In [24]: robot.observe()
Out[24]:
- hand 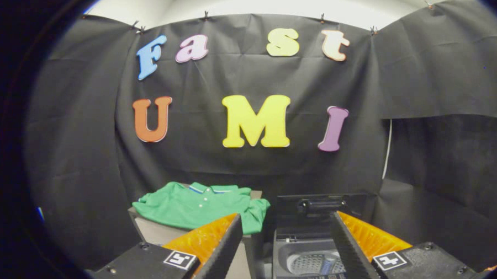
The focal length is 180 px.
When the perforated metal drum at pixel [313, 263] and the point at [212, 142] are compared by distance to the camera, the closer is the perforated metal drum at pixel [313, 263].
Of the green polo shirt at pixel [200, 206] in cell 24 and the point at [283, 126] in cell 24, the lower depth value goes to the green polo shirt at pixel [200, 206] in cell 24.
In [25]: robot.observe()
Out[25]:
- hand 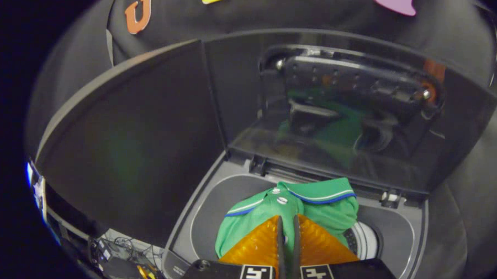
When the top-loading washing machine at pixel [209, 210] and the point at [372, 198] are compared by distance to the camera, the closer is the point at [372, 198].
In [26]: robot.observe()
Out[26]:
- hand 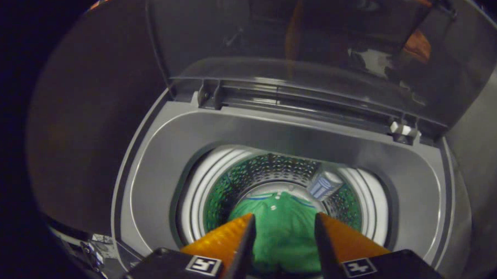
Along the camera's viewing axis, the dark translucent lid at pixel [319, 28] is 111 mm out.
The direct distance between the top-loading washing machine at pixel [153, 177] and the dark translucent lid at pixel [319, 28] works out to 250 mm.
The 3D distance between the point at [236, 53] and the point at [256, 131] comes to 103 mm.
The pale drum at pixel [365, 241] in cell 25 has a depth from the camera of 207 mm.
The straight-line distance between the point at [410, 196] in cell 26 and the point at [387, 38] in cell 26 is 201 mm.
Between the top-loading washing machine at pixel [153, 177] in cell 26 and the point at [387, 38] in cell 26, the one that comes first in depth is the point at [387, 38] in cell 26.
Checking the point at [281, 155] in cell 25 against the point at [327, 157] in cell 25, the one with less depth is the point at [327, 157] in cell 25.
